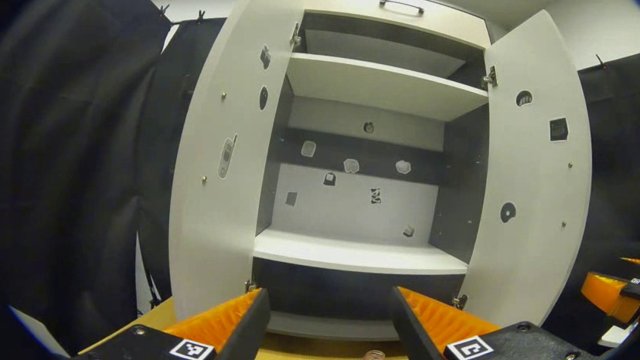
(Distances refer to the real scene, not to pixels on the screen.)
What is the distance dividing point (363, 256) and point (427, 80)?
457 mm

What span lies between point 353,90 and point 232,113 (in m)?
0.437

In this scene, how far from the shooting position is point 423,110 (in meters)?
0.647

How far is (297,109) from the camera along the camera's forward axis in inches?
28.61

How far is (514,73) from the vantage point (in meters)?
0.340

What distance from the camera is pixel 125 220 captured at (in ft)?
2.380

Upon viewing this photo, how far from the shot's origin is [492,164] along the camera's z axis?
1.393 ft

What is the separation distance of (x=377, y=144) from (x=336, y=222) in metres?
0.291

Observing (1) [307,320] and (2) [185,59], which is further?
(2) [185,59]

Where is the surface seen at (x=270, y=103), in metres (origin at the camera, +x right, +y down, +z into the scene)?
(-0.088, -0.153, 0.414)

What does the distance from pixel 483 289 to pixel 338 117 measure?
0.642 metres

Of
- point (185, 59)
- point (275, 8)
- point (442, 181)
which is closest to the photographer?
point (275, 8)

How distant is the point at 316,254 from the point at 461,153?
0.477 metres

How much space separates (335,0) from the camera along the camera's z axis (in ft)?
1.528

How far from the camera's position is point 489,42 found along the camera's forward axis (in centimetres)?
44.0

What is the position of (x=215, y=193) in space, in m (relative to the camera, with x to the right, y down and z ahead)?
(-0.118, 0.018, 0.260)

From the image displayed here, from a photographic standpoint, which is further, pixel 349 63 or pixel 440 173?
pixel 440 173

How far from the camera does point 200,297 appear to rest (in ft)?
0.762

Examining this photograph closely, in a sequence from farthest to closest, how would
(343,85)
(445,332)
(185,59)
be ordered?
(185,59), (343,85), (445,332)

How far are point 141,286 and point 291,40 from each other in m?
1.221

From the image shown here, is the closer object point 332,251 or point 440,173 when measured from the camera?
point 332,251

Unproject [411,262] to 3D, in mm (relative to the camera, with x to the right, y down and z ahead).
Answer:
(193, 201, 475)

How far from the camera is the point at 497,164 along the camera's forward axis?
0.408 meters
